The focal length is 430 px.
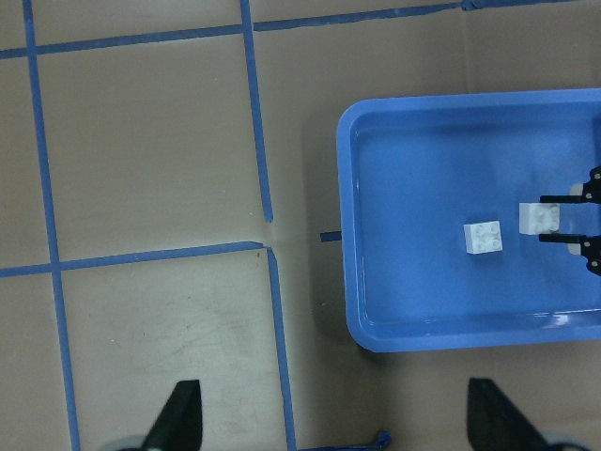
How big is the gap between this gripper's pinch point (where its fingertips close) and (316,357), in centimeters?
34.2

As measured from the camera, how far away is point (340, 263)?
489mm

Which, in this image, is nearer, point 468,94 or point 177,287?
point 468,94

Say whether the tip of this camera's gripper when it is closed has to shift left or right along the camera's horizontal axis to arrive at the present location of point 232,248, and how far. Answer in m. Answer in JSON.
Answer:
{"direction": "left", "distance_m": 0.093}

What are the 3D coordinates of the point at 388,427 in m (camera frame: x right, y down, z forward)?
(0.095, 0.229, 0.492)

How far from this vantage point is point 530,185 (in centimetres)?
48.8

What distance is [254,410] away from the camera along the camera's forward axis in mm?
491

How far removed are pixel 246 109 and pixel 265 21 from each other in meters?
0.10

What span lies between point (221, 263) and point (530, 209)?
333 millimetres

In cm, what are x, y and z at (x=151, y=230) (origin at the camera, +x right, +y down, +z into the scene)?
(-17.1, 0.7, 48.7)

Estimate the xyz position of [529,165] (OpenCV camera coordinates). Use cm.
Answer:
(25.2, -6.6, 48.7)

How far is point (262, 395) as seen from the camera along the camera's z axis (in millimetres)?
491

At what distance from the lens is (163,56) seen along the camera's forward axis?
0.48 m

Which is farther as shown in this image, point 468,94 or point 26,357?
point 26,357

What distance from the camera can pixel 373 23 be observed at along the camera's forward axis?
485mm

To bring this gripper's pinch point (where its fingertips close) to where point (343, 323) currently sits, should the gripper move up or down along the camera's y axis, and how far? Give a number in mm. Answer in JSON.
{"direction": "down", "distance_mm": 53}

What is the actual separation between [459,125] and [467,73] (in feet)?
0.19

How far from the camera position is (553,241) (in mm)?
432

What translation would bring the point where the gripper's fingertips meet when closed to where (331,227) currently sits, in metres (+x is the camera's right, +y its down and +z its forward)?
(0.018, -0.055, 0.328)

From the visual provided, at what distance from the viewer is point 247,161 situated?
487 millimetres

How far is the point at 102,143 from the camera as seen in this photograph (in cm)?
48.5

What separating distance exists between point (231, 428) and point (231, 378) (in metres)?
0.06

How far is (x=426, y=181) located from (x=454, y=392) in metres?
0.24

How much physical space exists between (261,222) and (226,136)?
10.3cm
